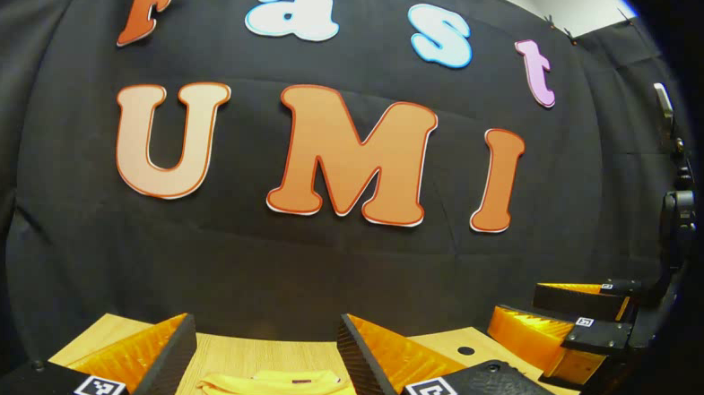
As far as I can tell, the point at (x=429, y=54) is 68.5 centimeters from the camera.
Measured from the camera, the closer of the point at (x=512, y=150) and the point at (x=247, y=365) is the point at (x=247, y=365).
Measured from the camera, the point at (x=91, y=66) is 44.6 centimeters away.
The distance from the point at (x=234, y=290) to the point at (x=378, y=212) is 39.8 centimeters.
Looking through the camera, the point at (x=378, y=212) is about 66.5 centimeters away.
